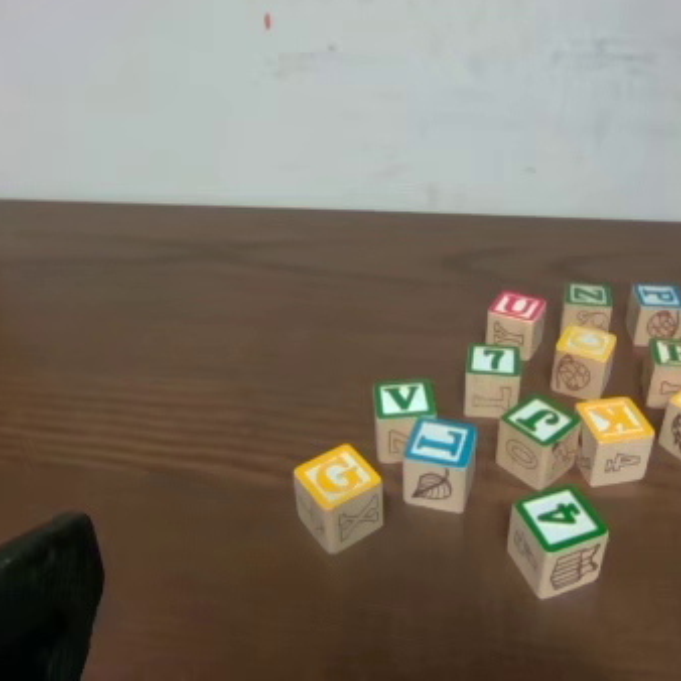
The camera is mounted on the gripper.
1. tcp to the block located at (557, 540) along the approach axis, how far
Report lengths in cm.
12.5
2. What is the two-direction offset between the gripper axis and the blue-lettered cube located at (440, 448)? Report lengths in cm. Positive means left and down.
(-1.4, 11.6)
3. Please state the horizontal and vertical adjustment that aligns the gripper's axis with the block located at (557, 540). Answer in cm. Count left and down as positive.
(-5.9, 12.2)
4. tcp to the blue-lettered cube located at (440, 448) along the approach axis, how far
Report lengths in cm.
17.6
